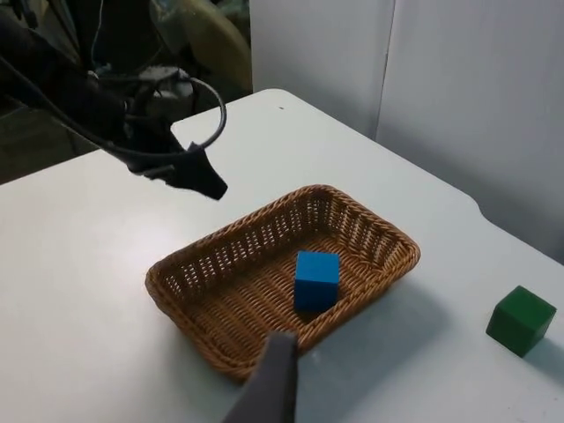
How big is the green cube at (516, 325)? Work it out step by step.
True size ≈ 6.8 cm
Edge pixels: (503, 344), (537, 296)
Apparent size = sqrt((537 - 503)^2 + (344 - 296)^2) = 59 px
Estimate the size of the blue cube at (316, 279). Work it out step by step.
True size ≈ 7.3 cm
Edge pixels: (315, 312), (318, 252)
Apparent size = sqrt((318 - 315)^2 + (312 - 252)^2) = 60 px
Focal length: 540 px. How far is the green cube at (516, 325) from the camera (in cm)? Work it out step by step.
Depth = focal length * true size / apparent size = 540 * 6.8 / 59 = 62.2 cm
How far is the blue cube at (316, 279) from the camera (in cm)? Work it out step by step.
Depth = focal length * true size / apparent size = 540 * 7.3 / 60 = 65.7 cm
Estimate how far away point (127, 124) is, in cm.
54.1
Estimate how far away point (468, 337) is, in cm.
64.8
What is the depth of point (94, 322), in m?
0.652
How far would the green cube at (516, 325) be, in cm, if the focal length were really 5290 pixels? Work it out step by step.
Depth = focal length * true size / apparent size = 5290 * 6.8 / 59 = 609.7 cm
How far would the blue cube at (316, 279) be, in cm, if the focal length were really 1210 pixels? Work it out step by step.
Depth = focal length * true size / apparent size = 1210 * 7.3 / 60 = 147.2 cm
